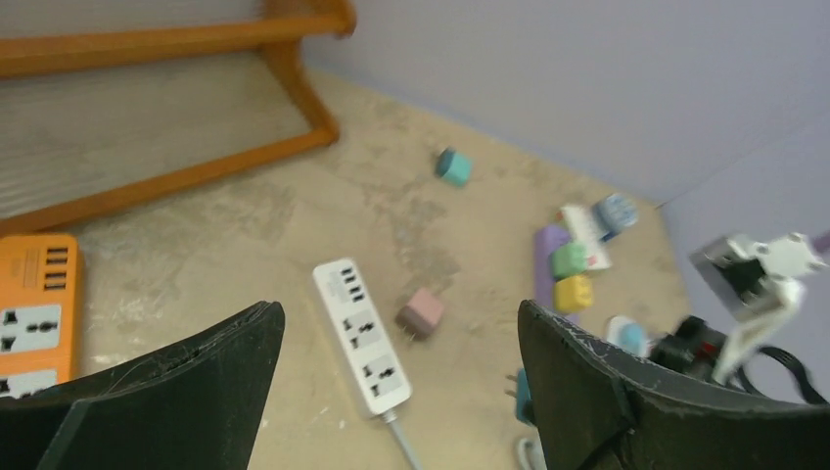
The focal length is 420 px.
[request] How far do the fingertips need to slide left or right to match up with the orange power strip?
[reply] 0.291 m left.
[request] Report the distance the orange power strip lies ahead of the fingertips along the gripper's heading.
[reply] About 0.128 m.
